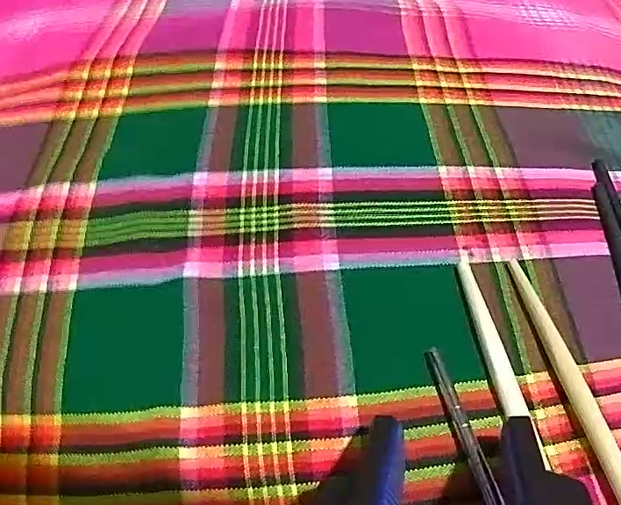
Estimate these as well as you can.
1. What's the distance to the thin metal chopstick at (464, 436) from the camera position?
The thin metal chopstick at (464, 436) has a depth from the camera of 12.4cm.
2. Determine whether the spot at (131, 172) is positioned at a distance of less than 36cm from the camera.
Yes.
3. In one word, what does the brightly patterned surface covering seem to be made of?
Fabric
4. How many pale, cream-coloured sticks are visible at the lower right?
Two
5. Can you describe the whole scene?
A brightly coloured plaid cloth in green, pink, orange and yellow fills the view. Two pale sticks and a thin dark one are at the lower right, with dark gripper parts along the bottom edge.
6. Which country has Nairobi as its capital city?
Kenya
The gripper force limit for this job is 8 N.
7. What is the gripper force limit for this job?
The gripper force limit is 8 N.
